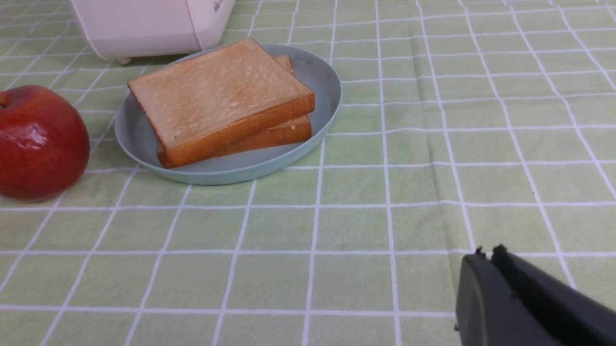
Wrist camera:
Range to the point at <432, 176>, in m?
0.306 metres.
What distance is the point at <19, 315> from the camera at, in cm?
25.6 centimetres.
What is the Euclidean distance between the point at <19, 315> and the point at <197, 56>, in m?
0.238 metres.
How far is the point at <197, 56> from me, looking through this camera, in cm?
38.5 centimetres.
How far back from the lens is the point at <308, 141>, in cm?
31.2 centimetres.
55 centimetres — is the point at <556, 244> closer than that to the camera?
Yes.
